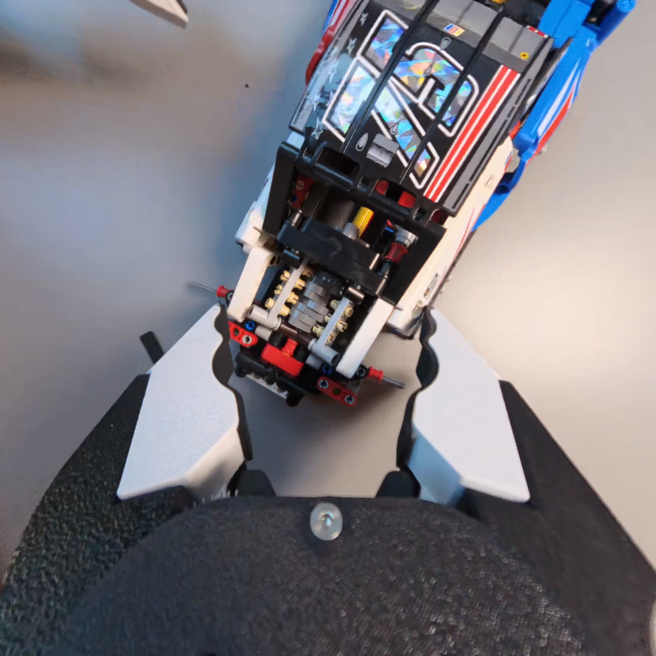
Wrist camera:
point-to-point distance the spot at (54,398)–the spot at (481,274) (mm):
289
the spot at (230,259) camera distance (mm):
176
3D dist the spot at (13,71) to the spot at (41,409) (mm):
223
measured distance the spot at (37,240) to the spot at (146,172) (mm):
86
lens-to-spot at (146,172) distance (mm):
178
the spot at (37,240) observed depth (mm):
183
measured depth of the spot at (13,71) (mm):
181
